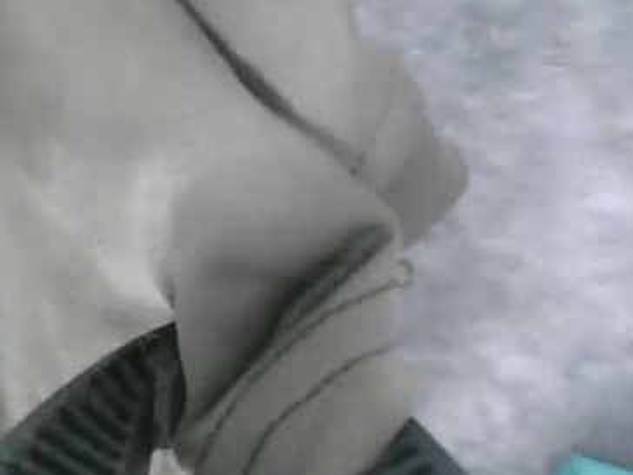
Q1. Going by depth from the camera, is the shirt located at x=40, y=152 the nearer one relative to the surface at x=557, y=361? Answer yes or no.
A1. Yes.

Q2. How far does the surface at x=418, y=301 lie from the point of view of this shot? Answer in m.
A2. Around 0.212 m.

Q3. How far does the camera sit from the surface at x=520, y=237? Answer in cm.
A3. Around 20.6 cm.

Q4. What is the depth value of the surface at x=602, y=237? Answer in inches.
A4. Around 8.1 in.

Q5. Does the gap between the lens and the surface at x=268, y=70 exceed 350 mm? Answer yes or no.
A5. No.

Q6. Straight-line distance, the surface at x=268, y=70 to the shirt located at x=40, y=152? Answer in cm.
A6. Around 5.5 cm.

